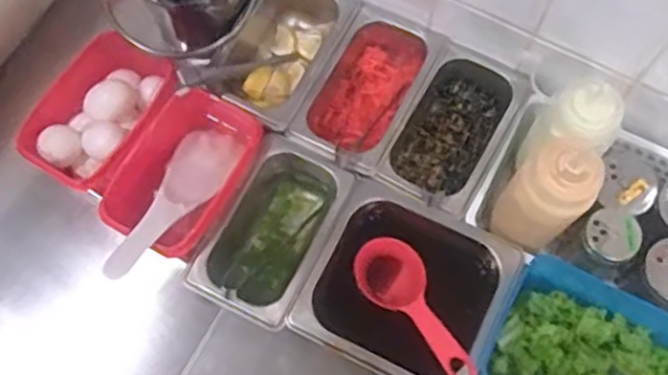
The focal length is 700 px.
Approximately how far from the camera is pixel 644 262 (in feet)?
2.147

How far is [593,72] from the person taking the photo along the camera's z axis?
2.175 feet

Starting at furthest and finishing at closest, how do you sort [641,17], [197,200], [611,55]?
[197,200], [611,55], [641,17]

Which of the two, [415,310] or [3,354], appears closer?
[415,310]

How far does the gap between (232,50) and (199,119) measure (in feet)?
0.297

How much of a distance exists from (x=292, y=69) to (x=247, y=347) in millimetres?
304

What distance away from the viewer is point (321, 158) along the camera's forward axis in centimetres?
70.2

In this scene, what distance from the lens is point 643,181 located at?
0.679 m

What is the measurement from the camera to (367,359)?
63.3cm

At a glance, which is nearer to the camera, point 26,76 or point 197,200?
point 197,200

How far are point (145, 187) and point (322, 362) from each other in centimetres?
25.1

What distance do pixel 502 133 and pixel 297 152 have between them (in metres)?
0.209

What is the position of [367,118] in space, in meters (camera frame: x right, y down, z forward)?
(0.038, -0.077, 0.774)

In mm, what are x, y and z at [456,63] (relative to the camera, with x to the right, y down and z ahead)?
(131, -132, 748)

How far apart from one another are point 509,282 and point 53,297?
1.578 ft

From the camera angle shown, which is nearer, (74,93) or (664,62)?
(664,62)

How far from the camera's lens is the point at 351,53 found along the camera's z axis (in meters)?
0.774

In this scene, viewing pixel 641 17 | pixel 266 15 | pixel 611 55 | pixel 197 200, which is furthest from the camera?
pixel 266 15

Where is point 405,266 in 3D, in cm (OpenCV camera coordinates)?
(6.9, 7.6, 67.7)

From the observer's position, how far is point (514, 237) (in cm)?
69.1

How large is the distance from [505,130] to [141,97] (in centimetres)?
38.5

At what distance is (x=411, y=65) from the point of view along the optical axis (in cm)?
78.7

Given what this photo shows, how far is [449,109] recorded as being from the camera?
76.2cm
